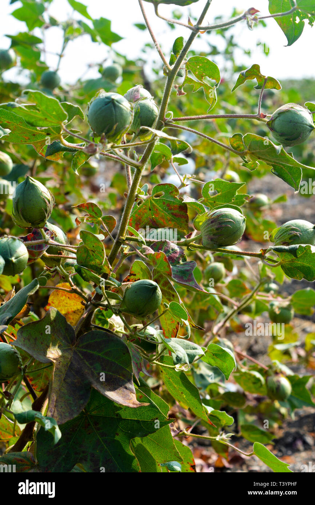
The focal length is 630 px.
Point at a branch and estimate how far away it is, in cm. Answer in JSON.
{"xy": [207, 138], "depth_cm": 51.4}
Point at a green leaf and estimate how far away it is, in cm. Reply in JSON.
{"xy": [101, 436], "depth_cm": 51.4}
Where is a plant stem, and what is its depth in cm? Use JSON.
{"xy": [216, 117], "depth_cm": 49.2}
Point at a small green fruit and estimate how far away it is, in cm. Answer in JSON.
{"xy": [32, 204], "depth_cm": 51.4}
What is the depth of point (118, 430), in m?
0.518
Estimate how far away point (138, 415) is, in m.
0.521
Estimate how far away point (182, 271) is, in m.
0.520
